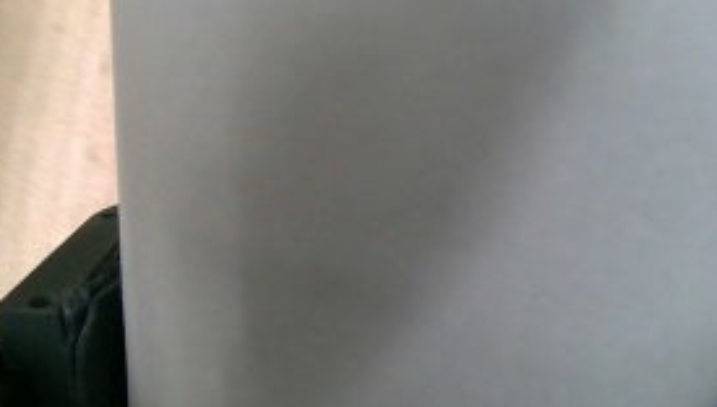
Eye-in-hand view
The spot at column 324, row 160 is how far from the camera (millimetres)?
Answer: 48 mm.
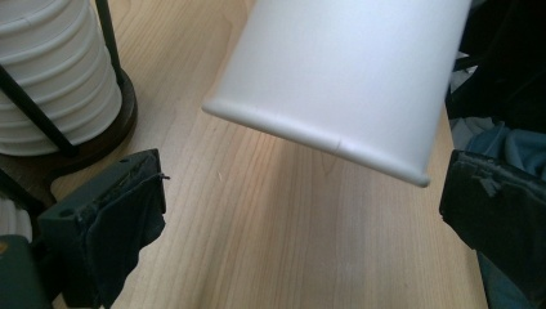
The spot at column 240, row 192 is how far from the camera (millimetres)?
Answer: 199 mm.
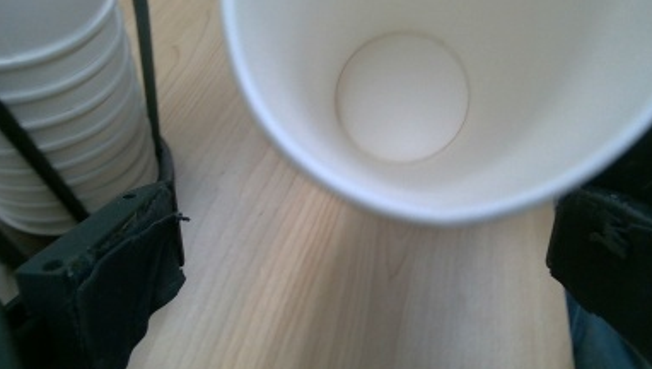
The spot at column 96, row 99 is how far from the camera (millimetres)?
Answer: 151 mm.
